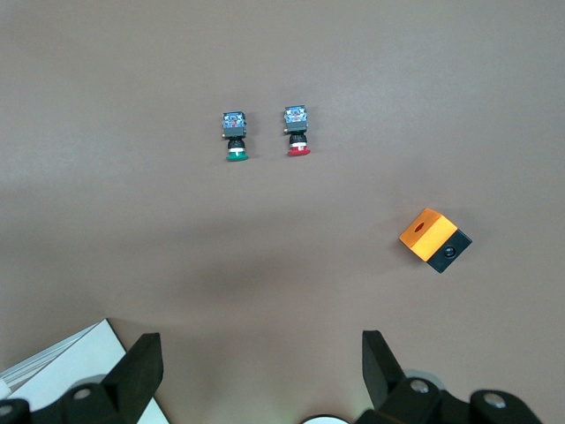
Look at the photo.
How wide is the orange block, for grasping purposes? about 7.1 cm
